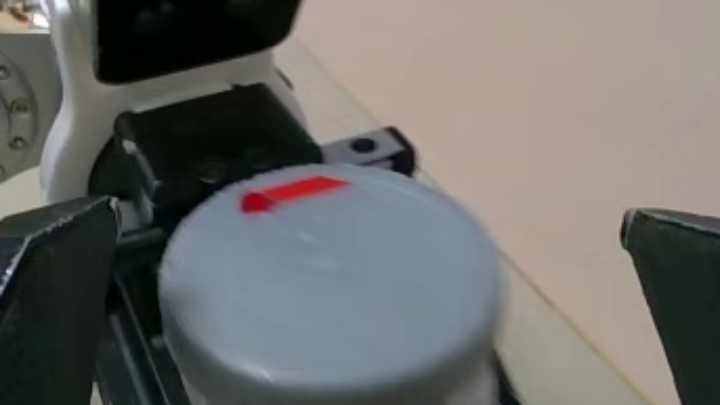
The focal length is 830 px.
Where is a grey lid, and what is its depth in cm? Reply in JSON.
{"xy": [345, 305], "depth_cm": 10.2}
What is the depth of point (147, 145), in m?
0.153
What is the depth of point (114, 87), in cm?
15.7
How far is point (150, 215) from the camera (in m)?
0.146
